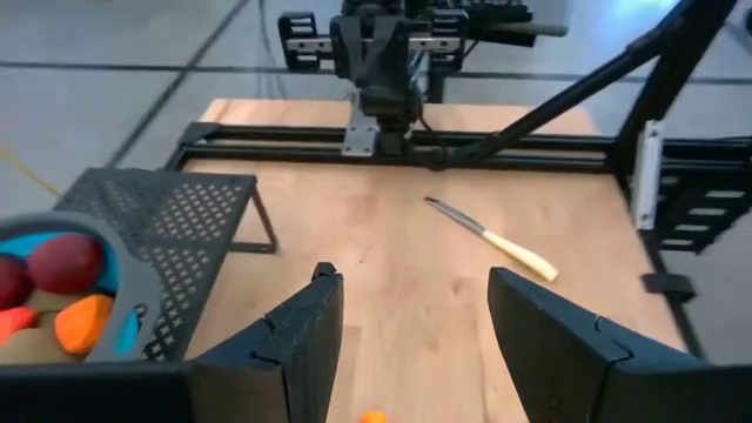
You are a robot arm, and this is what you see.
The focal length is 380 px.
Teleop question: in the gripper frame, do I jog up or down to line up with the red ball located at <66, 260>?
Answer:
The gripper should go down.
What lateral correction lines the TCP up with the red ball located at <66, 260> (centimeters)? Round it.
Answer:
Maybe 24cm to the left.
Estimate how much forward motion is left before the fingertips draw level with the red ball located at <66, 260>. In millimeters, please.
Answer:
About 148mm, forward only.
